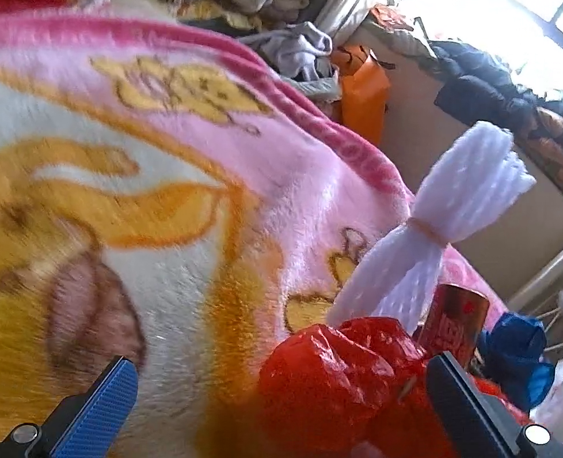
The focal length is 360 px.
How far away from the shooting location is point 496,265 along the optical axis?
1337 mm

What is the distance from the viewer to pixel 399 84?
1.50m

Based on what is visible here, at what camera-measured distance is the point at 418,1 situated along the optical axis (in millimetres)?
1727

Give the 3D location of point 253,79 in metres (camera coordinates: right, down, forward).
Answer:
(-0.041, -0.224, 0.495)

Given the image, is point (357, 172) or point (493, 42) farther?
point (493, 42)

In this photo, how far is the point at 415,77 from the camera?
4.732 feet

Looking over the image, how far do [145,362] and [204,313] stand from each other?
0.04m

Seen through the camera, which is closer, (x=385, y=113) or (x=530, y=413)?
(x=530, y=413)

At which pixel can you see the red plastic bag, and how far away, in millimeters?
(333, 386), 119 millimeters

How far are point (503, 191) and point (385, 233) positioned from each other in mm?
157

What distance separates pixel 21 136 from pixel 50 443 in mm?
233

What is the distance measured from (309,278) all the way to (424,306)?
7.9cm

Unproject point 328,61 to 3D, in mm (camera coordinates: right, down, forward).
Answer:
(197, -702, 1361)

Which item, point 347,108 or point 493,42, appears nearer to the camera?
point 347,108

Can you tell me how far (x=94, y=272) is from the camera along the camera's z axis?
14.9 centimetres

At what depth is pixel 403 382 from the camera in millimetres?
124

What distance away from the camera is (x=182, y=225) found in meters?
0.21

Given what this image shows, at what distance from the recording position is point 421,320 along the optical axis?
0.581 feet
